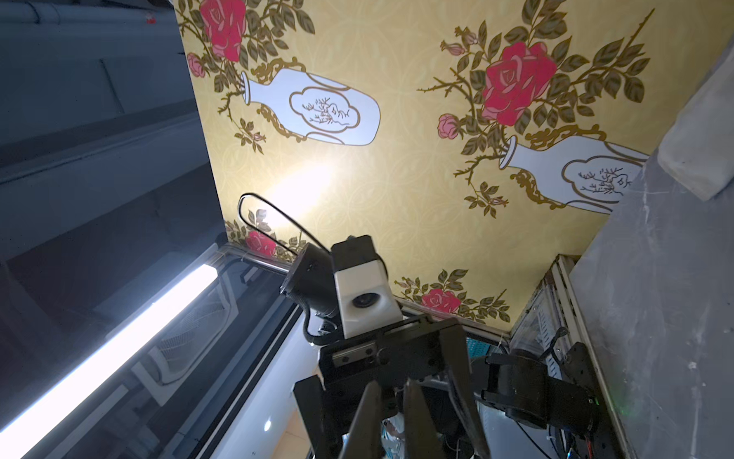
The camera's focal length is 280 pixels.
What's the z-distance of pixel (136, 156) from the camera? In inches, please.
Approximately 77.4 in.
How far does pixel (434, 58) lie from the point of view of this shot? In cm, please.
It's 50.5 cm away.
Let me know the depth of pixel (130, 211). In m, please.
2.284 m.
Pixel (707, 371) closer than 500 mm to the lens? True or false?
true
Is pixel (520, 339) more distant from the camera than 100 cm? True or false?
false
